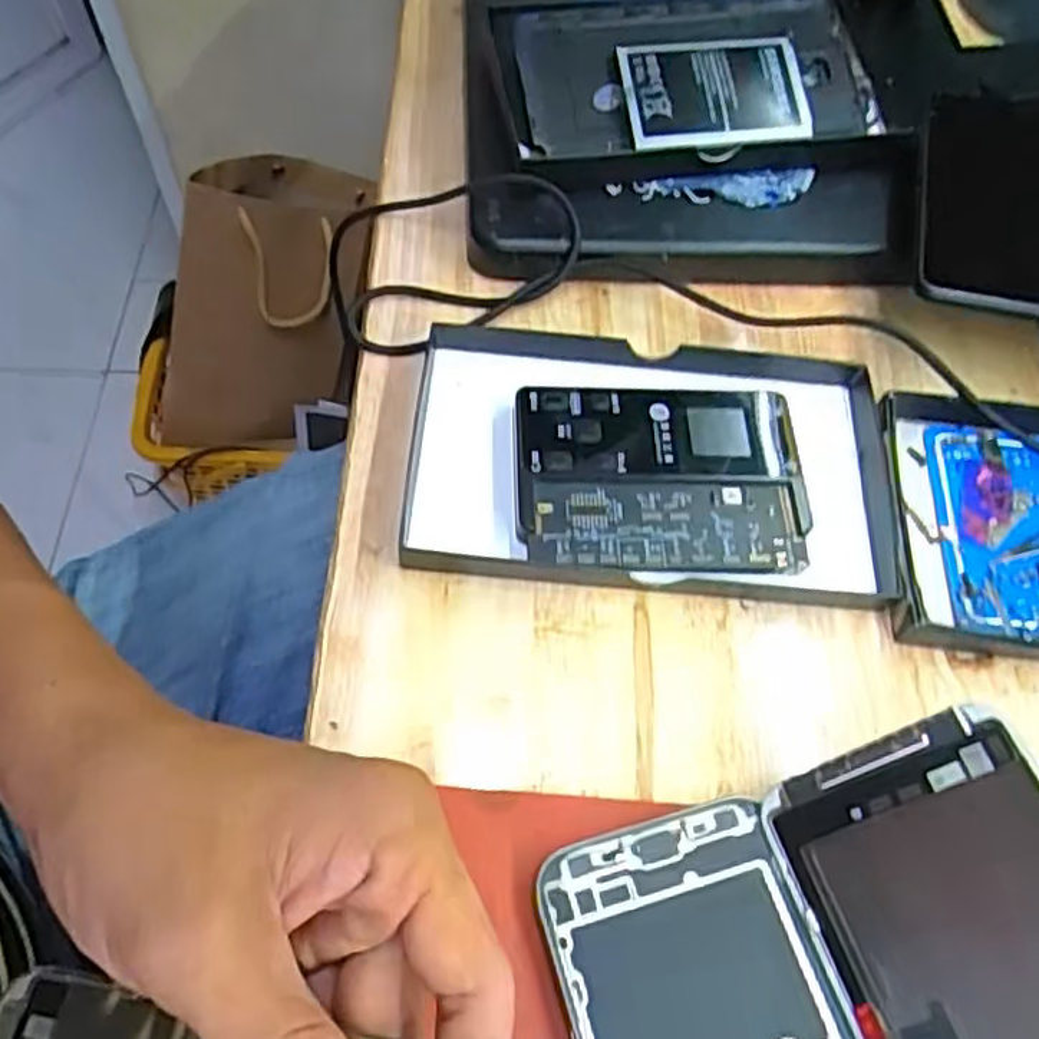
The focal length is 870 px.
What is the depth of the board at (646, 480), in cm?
32.3
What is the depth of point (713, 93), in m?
0.37
